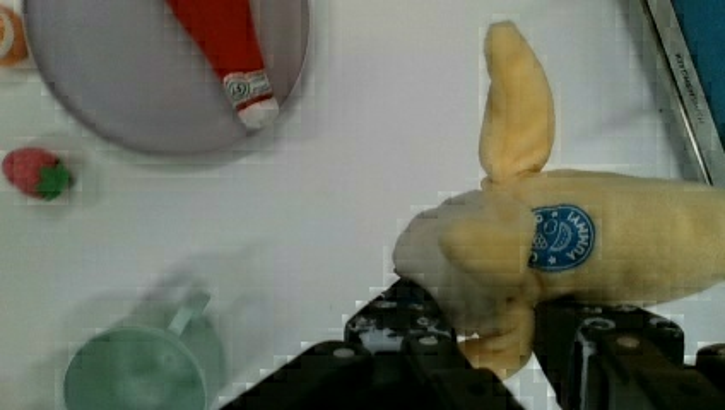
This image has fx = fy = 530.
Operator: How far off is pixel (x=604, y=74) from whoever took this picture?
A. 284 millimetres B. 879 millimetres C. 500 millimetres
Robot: C.
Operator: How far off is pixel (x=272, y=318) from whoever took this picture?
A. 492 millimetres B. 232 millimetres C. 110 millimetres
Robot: A.
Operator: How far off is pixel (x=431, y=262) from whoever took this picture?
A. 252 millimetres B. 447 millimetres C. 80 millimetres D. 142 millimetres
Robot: D.
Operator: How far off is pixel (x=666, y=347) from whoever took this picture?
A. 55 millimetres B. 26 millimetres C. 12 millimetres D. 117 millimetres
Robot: D.
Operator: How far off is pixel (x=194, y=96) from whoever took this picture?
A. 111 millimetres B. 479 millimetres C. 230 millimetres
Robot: B.
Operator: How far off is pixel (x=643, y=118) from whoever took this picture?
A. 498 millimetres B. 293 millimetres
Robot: A.
